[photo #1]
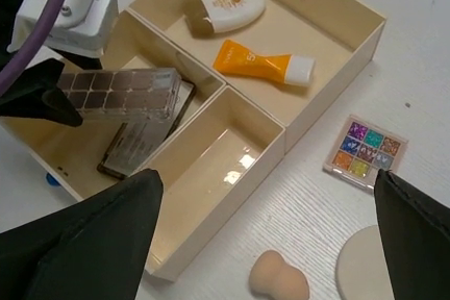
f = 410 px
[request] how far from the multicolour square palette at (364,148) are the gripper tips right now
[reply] Estimated at 30.2 centimeters.
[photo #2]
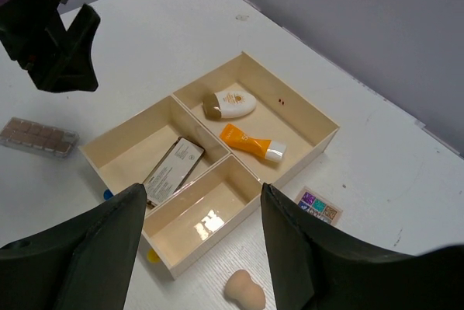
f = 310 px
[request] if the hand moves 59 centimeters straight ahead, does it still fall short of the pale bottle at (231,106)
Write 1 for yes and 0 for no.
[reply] 0
